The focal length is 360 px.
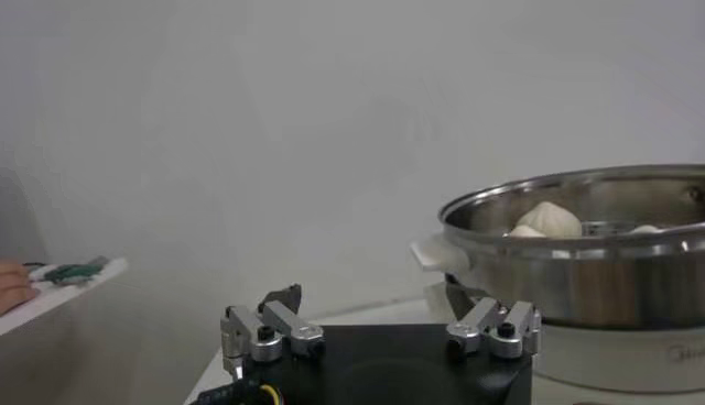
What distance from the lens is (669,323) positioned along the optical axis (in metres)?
0.251

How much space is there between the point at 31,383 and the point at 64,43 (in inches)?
27.25

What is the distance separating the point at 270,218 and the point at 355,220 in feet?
0.532

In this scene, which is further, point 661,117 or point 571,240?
point 661,117

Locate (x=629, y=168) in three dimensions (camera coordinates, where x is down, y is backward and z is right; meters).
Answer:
(-0.046, -0.450, 0.344)

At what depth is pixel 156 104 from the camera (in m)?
0.653

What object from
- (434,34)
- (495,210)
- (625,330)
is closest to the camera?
(625,330)

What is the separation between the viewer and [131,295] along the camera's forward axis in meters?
0.723

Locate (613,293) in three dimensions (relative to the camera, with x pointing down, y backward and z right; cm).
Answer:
(6.3, -25.8, 18.5)

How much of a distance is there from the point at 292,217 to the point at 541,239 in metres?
0.493

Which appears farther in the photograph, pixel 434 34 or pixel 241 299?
pixel 241 299

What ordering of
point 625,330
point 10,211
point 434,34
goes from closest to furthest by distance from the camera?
point 625,330 < point 434,34 < point 10,211

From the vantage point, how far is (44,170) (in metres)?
0.676

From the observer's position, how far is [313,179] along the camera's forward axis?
2.223 ft

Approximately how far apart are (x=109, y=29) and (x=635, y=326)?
835mm

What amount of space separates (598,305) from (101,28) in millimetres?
820

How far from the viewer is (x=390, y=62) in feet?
2.095

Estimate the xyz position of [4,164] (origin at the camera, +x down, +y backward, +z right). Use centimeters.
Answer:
(-7.8, -67.5, -66.0)

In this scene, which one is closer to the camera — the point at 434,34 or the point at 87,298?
the point at 434,34

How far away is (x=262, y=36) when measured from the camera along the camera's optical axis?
63.2 centimetres

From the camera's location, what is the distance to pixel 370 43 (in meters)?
0.633

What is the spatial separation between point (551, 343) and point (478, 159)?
43.0cm

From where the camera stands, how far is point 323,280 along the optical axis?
71.6cm
